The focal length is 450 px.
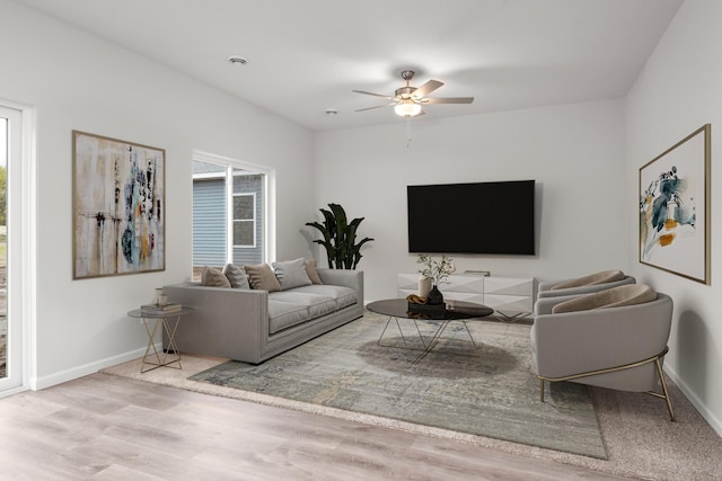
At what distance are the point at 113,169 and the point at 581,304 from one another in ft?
13.0

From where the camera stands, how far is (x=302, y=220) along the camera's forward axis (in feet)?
23.0

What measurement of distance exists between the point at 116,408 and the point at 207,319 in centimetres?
116

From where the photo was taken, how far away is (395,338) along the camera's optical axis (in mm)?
4762

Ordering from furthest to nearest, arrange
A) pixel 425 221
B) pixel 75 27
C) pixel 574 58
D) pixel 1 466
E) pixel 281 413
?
pixel 425 221, pixel 574 58, pixel 75 27, pixel 281 413, pixel 1 466

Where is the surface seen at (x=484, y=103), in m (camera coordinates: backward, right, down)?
(-5.75, 1.59, -1.77)

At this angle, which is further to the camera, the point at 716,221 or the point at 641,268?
the point at 641,268

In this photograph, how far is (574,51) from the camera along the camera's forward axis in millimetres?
4098

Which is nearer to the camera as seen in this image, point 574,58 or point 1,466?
point 1,466

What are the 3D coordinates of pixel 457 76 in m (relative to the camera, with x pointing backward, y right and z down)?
(-4.73, 1.02, -1.74)

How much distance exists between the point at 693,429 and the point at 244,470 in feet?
8.34

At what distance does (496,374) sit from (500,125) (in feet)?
12.5

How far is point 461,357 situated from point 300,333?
5.15 ft

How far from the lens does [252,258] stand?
20.1 ft

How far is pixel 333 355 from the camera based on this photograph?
4137mm

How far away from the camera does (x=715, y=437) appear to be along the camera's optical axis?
8.24ft

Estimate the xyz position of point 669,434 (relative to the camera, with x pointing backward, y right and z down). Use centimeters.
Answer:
(-255, 176, 110)

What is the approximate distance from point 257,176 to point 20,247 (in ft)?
10.5

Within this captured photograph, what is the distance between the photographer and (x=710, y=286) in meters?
2.71

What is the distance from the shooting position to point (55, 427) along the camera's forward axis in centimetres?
268

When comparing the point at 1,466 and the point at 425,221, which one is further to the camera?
the point at 425,221

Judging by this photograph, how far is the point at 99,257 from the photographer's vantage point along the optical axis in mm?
3795

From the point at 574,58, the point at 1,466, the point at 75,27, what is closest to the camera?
the point at 1,466
